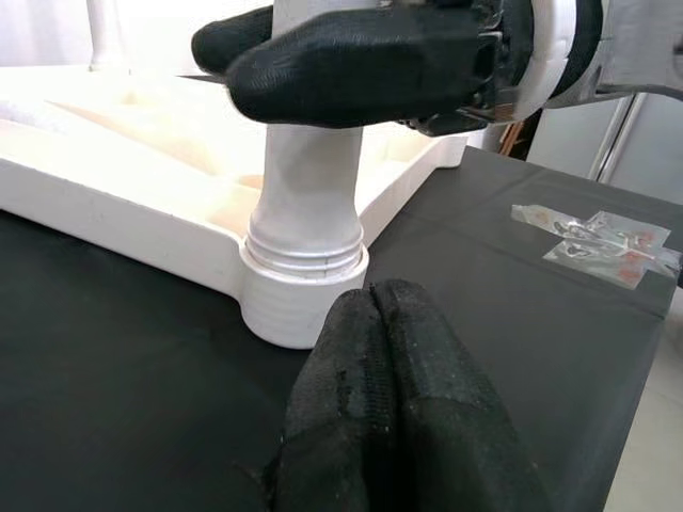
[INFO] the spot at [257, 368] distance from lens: 20.3 centimetres
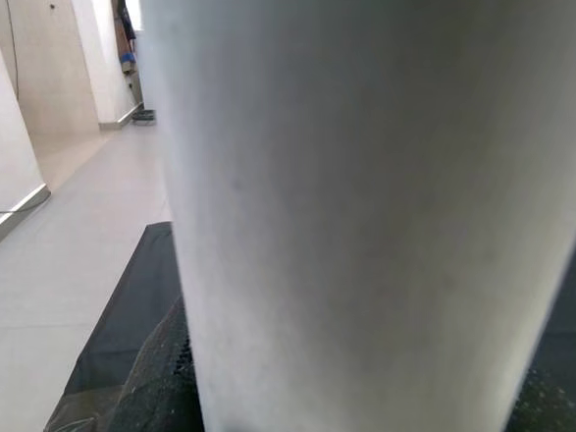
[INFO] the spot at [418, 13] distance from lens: 4.0 centimetres
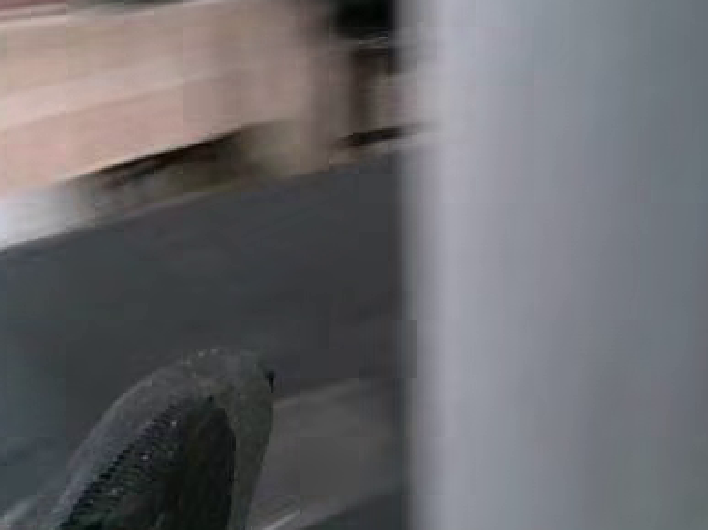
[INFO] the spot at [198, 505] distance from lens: 8.0 centimetres
